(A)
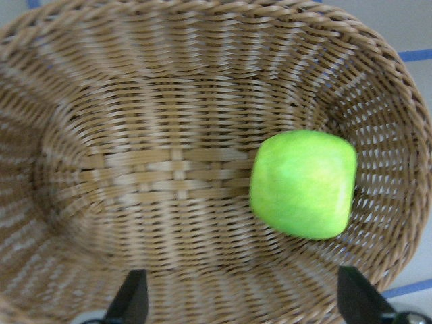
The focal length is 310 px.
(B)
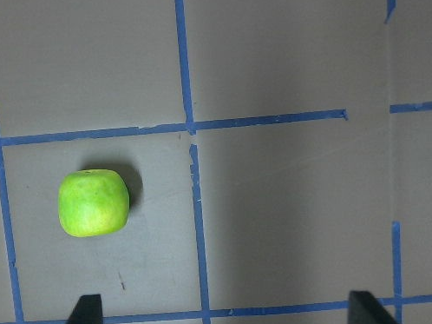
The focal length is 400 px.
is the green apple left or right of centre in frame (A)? right
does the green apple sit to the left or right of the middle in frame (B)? left
